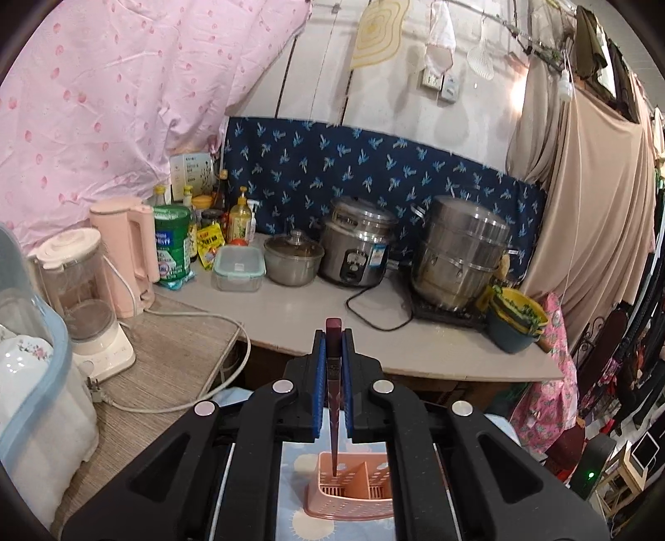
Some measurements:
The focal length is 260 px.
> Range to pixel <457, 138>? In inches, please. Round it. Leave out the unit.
37
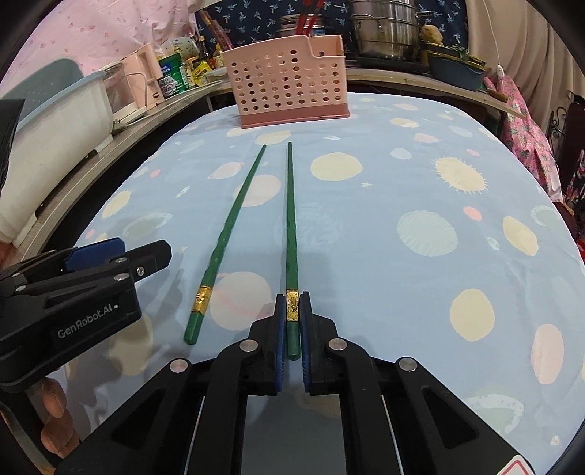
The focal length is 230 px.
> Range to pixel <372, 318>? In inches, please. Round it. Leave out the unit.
5
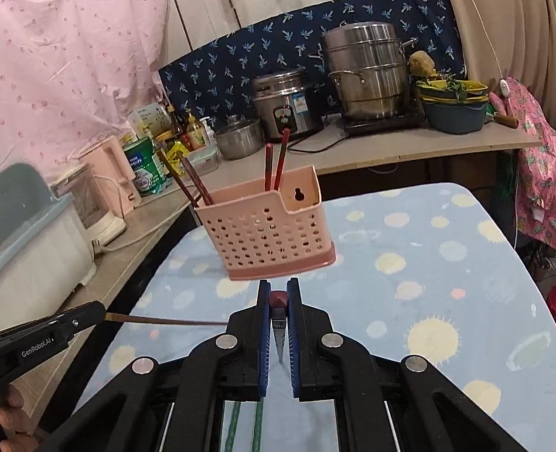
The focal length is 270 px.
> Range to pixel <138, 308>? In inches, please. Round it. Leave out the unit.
18
